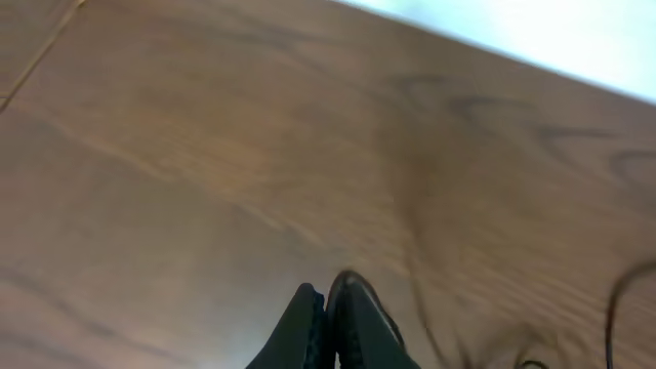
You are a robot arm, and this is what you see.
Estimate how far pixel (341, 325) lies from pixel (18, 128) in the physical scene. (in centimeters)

Roughly 60.7 cm in a straight line.

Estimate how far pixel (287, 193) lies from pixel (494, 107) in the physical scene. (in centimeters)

Roughly 30.5 cm in a straight line.

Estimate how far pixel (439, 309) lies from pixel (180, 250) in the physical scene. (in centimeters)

Roughly 32.3 cm in a straight line.

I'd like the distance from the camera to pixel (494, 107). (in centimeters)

Pixel (494, 107) sits about 45.4 cm away.

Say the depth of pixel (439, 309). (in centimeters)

I'd say 38.9 cm.

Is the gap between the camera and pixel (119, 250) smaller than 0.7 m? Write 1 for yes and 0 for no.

1

